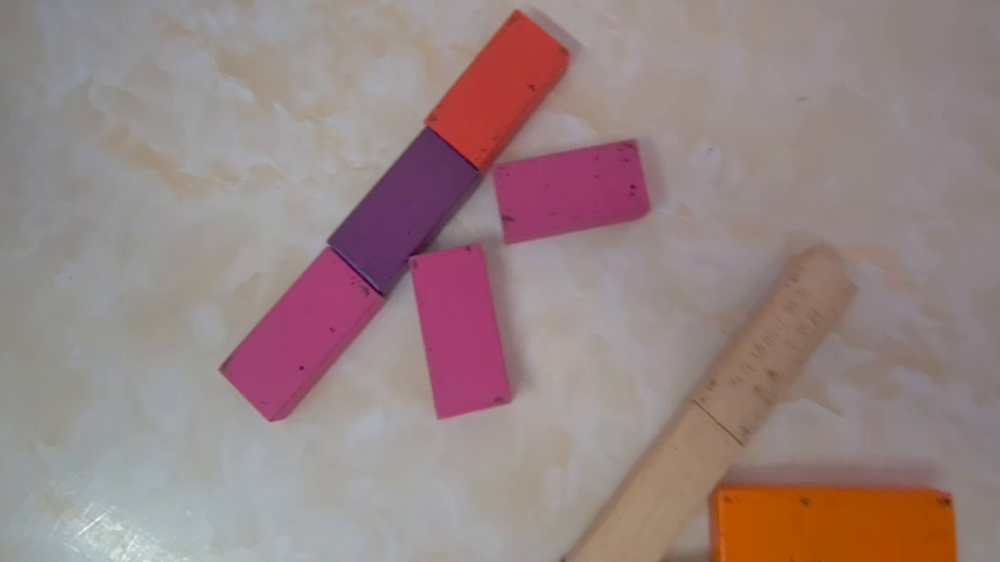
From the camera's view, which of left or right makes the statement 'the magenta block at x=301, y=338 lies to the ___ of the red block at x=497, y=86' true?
left
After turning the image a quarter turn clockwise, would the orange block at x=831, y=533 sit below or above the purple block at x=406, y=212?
below
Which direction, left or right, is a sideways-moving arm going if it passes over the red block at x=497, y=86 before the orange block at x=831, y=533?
right
